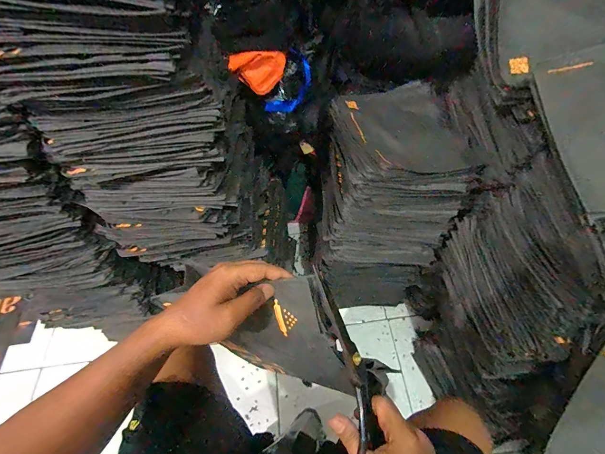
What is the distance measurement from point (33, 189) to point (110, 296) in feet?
1.14

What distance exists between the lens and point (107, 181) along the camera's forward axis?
55.9 centimetres

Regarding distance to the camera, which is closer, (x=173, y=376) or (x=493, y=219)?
(x=173, y=376)

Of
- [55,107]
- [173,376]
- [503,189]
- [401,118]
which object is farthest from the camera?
[401,118]

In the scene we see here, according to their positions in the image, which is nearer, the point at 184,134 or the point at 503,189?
the point at 184,134

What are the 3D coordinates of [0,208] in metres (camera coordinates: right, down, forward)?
(-0.565, -0.035, 0.574)

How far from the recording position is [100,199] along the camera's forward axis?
0.59 m

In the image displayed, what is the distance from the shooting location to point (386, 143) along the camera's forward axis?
89.1 centimetres

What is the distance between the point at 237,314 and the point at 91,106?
0.40 meters

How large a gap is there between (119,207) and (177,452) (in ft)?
1.45

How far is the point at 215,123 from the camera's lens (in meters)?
0.51

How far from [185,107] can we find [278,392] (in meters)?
0.87

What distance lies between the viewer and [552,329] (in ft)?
1.92

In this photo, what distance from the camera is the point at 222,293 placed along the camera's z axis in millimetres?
307

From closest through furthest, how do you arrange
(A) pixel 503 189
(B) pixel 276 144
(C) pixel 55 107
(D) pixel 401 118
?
(C) pixel 55 107 → (A) pixel 503 189 → (D) pixel 401 118 → (B) pixel 276 144

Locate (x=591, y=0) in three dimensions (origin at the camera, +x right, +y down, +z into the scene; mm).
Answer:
(522, -409, 535)

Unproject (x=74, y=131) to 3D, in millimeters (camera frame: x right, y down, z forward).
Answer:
(-357, -150, 479)

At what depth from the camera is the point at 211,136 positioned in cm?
52.2

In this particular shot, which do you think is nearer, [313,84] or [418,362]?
[313,84]

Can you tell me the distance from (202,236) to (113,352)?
1.274 ft

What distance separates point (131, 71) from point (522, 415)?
3.405 feet

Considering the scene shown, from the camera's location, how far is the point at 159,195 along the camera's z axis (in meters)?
0.58

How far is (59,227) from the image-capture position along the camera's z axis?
0.64 m
